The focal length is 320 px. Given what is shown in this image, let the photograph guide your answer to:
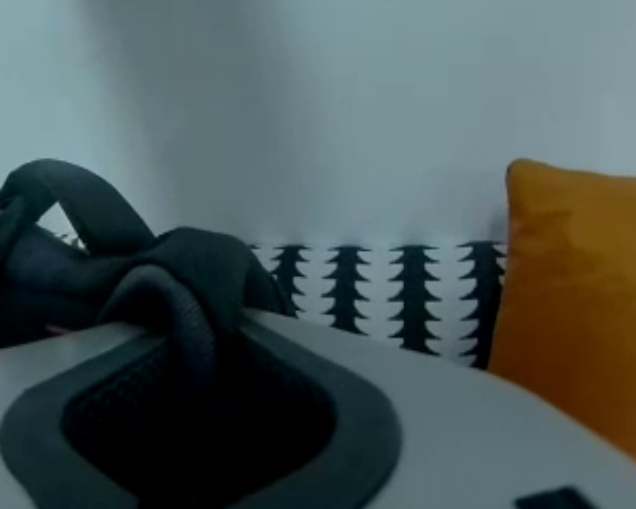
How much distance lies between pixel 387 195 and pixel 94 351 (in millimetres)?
276

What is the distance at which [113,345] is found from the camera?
2.93 inches

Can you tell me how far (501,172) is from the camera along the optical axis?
0.266m

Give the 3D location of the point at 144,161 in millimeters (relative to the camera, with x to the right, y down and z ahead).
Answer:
(-213, -109, 345)

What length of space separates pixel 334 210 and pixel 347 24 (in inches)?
6.89

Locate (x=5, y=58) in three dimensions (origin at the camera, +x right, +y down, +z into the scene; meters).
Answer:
(-0.477, -0.283, 0.272)

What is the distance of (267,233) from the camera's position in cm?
36.9

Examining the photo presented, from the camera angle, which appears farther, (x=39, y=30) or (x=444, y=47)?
(x=39, y=30)

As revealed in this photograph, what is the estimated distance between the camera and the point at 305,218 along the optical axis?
1.128ft

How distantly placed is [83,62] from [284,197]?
30.1 cm

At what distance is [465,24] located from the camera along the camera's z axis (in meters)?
0.195

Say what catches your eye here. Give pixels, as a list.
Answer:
- backpack (66, 248)

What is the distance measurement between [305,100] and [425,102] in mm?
100

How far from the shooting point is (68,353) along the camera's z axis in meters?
0.066

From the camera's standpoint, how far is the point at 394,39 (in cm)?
21.1

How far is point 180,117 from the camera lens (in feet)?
0.961

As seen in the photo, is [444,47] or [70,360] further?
[444,47]
